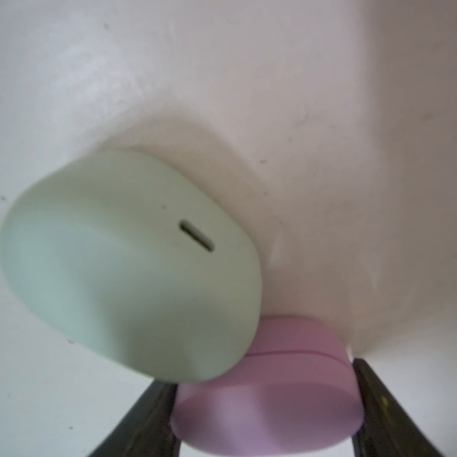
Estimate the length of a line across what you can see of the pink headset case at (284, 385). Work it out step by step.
Actual span ≈ 5.2 cm
Edge pixels: (177, 389), (357, 383)
Span in the image = √((357 − 177)² + (389 − 383)²) = 180 px
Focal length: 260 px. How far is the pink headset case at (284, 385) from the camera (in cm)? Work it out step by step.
Depth = focal length × actual span ÷ span in the image = 260 × 5.2 ÷ 180 = 7.5 cm
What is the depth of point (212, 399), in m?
0.07
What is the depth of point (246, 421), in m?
0.07
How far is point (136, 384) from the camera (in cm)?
10.7
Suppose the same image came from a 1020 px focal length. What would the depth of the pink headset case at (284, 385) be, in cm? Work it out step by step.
Depth = focal length × actual span ÷ span in the image = 1020 × 5.2 ÷ 180 = 29.5 cm
